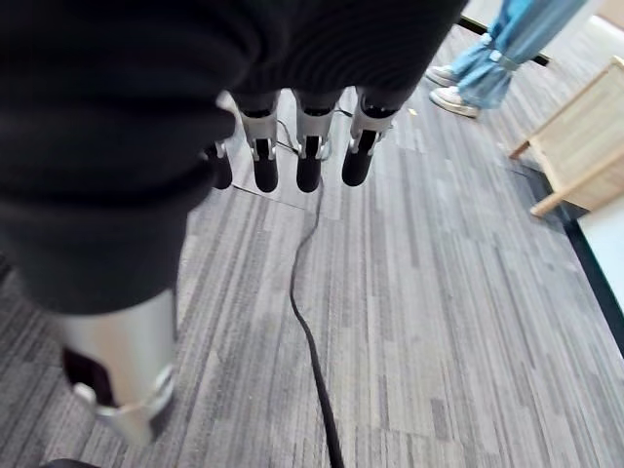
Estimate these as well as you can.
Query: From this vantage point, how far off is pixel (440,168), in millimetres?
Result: About 1164 mm
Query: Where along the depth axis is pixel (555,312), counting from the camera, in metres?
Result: About 0.932 m
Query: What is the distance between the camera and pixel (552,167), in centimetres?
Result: About 118.3 cm
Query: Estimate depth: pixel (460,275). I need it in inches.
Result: About 35.4 in
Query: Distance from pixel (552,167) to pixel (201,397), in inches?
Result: About 56.3 in
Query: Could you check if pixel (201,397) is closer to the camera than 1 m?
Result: Yes
